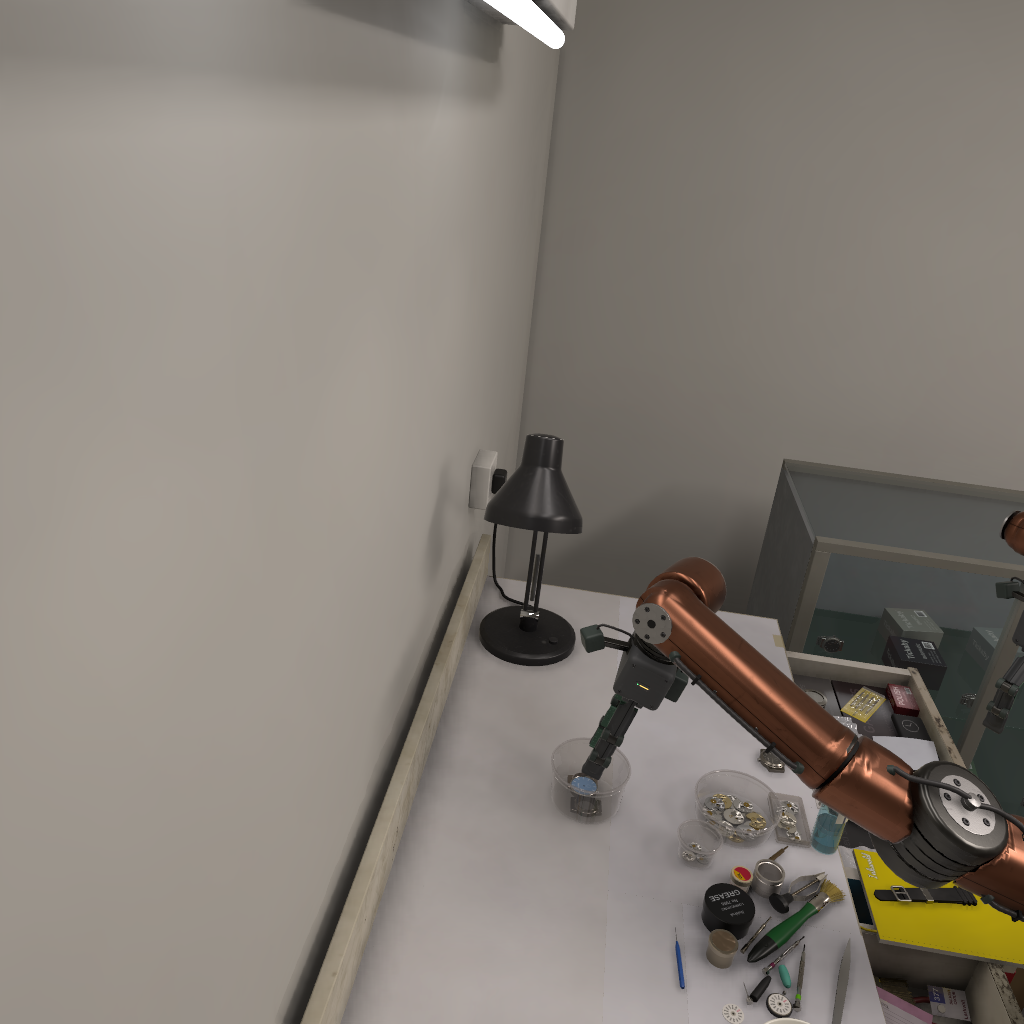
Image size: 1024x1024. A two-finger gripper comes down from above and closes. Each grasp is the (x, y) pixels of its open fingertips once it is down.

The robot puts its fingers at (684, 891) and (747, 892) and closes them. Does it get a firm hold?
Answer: No

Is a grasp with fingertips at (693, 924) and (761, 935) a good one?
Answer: Yes

